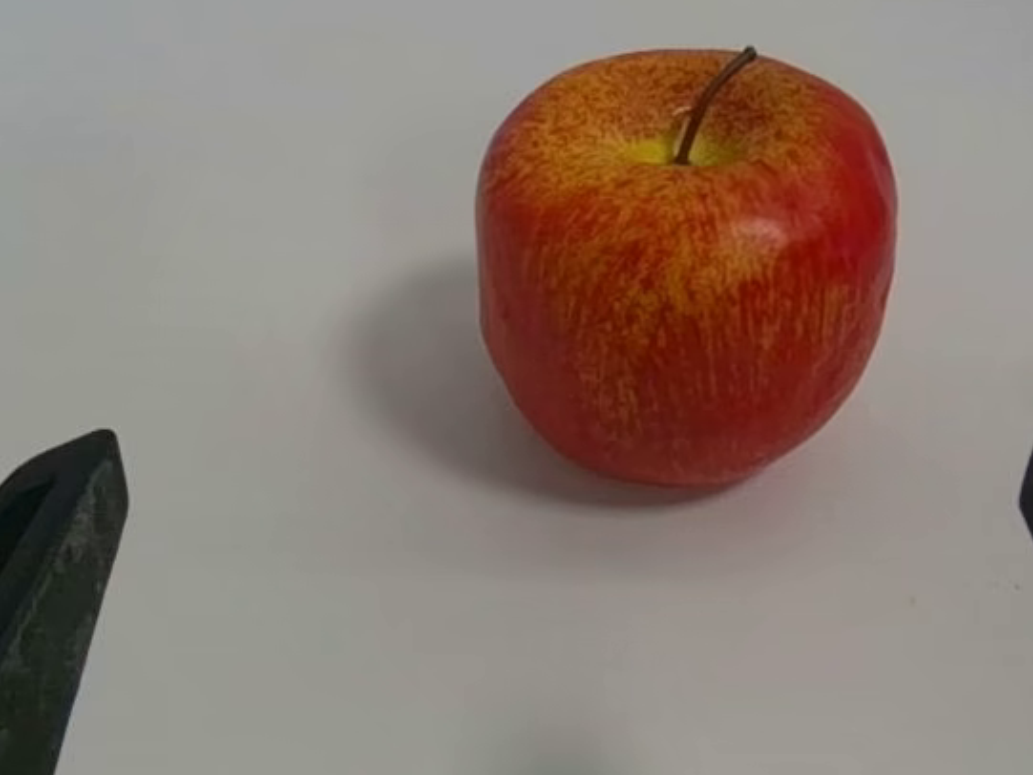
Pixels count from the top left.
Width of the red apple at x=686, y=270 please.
around 7.1 centimetres

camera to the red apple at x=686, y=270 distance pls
around 19.7 centimetres

